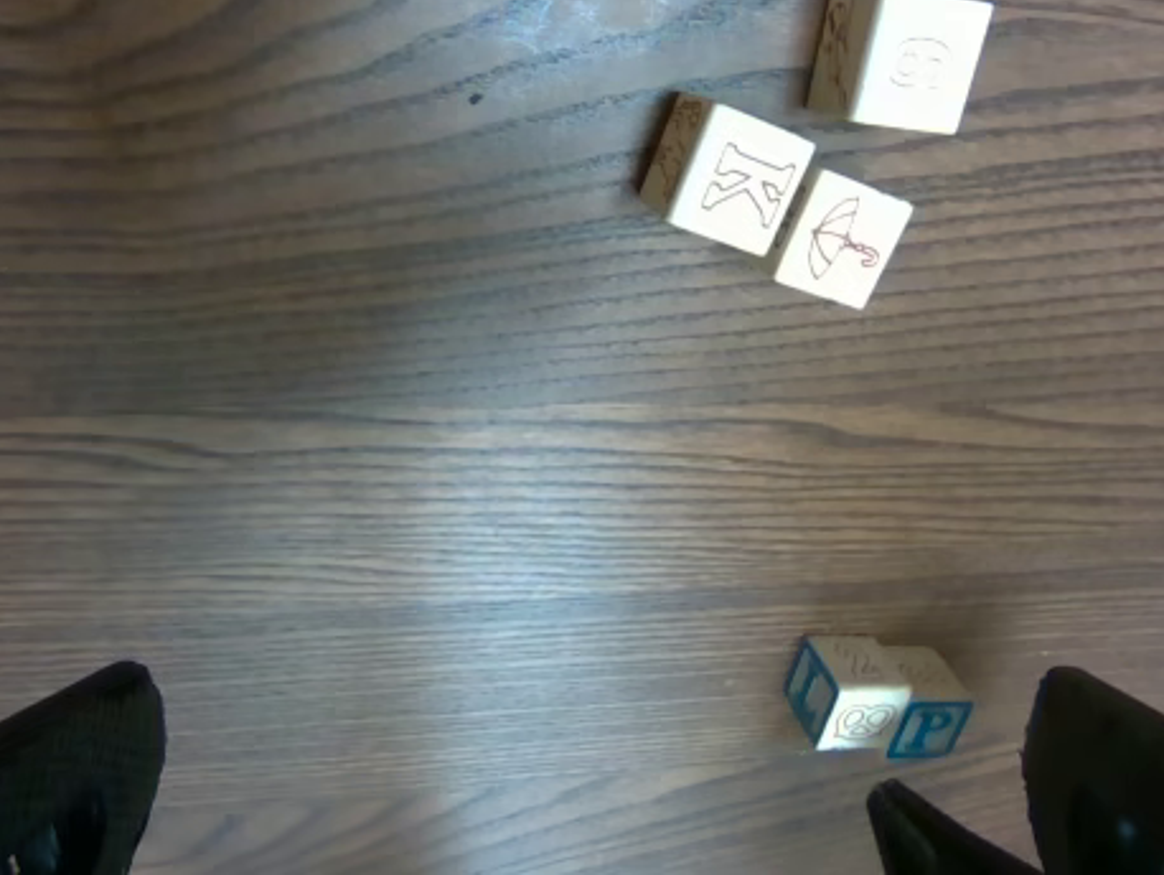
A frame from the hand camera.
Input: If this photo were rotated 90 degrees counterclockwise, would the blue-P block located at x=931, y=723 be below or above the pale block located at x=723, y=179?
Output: Above.
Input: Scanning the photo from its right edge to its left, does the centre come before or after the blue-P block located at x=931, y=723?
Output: After.
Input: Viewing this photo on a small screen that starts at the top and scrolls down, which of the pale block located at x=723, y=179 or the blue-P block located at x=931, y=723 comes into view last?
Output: The blue-P block.
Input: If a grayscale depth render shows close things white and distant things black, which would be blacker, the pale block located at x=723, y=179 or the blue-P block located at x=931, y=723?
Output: The blue-P block.
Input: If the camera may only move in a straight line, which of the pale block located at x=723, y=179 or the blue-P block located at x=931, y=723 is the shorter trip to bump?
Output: The pale block.
